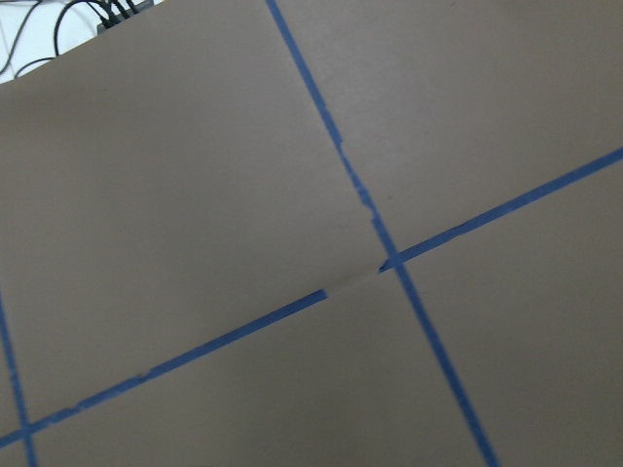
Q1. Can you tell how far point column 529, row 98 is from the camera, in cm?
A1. 43.3

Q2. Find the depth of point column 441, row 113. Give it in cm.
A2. 44.5

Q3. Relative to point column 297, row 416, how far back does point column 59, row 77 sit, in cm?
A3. 13.7

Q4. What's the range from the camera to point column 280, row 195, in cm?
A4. 45.4

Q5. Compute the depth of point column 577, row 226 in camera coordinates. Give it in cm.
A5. 39.8

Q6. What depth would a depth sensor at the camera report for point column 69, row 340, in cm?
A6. 45.6

